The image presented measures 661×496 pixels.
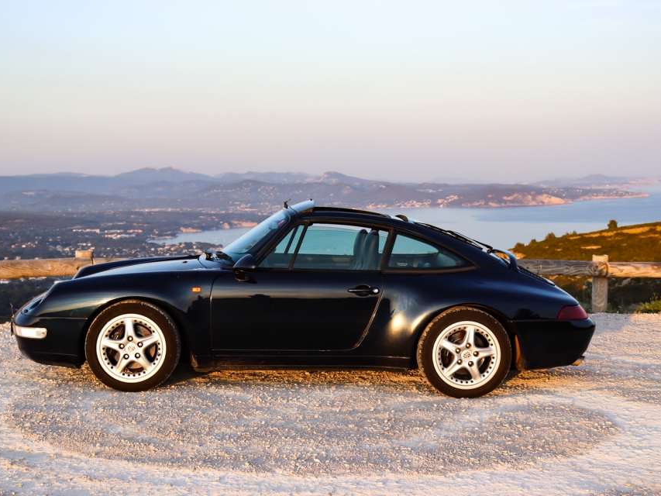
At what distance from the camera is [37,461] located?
3.50m

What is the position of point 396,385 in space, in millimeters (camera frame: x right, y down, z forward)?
(565, 1181, 5207)

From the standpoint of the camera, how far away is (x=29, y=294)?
1951cm

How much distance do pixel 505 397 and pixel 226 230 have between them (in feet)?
115

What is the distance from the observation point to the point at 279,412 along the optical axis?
4423mm

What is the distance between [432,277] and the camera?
488 cm

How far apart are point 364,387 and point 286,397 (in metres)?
0.72

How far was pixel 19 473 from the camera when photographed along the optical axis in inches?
132

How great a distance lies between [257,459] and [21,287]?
45.8 ft

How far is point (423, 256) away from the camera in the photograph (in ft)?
16.3

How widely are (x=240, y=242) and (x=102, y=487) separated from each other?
2578 mm

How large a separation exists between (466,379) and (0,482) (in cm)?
330

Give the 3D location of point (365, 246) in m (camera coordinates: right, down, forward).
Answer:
(0.29, -0.02, 4.97)

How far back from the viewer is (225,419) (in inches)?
168

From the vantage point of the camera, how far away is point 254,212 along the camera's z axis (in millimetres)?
55879

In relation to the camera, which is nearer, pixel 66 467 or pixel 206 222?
pixel 66 467

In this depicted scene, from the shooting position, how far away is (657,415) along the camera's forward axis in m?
4.51

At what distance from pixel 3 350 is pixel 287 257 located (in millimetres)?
3671

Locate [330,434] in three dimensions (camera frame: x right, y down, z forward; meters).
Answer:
(0.00, 1.23, 4.01)

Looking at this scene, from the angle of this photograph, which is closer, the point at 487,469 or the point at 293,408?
the point at 487,469

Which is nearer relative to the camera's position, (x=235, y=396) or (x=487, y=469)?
(x=487, y=469)

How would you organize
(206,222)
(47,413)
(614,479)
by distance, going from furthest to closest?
(206,222) > (47,413) > (614,479)

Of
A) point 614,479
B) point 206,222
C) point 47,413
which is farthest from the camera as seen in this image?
point 206,222
